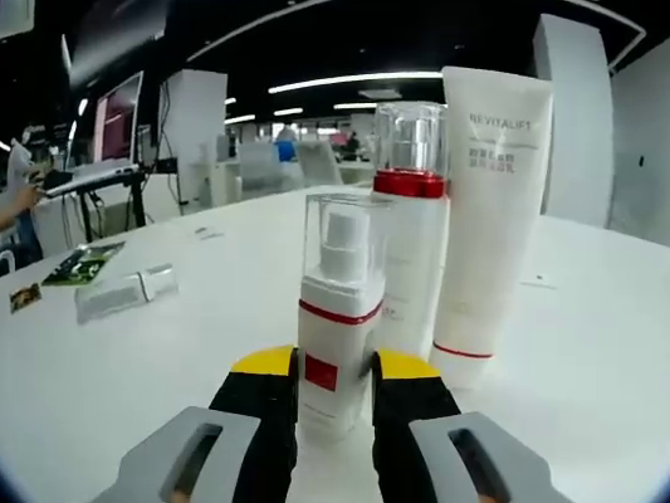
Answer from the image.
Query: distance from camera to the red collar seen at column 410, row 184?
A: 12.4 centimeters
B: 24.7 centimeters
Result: A: 12.4 centimeters
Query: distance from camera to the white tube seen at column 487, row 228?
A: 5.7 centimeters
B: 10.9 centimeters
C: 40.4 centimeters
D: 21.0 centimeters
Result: B: 10.9 centimeters
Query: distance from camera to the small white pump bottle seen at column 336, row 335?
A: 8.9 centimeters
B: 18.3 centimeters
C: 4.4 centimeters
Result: A: 8.9 centimeters
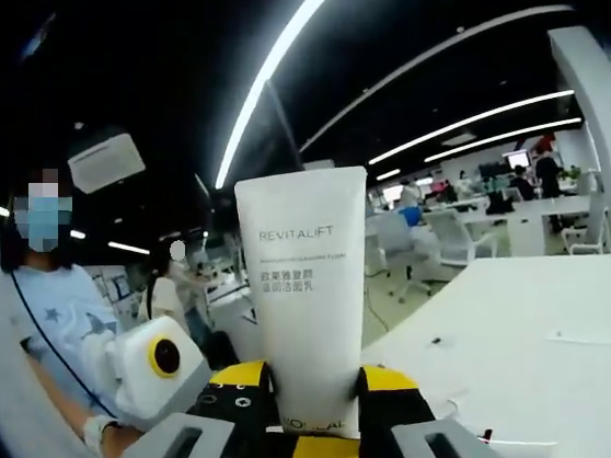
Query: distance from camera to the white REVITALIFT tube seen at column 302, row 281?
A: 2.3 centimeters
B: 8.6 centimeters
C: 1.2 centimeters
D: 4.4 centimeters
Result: B: 8.6 centimeters
